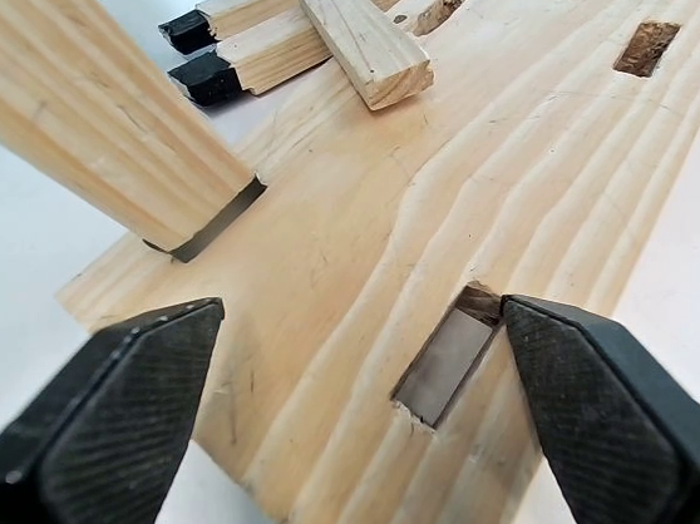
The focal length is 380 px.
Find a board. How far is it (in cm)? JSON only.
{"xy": [519, 176], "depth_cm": 11.8}
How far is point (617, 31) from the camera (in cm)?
14.5
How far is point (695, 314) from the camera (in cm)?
11.2
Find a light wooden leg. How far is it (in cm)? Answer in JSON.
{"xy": [45, 74], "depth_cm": 8.0}
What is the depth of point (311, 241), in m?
0.119
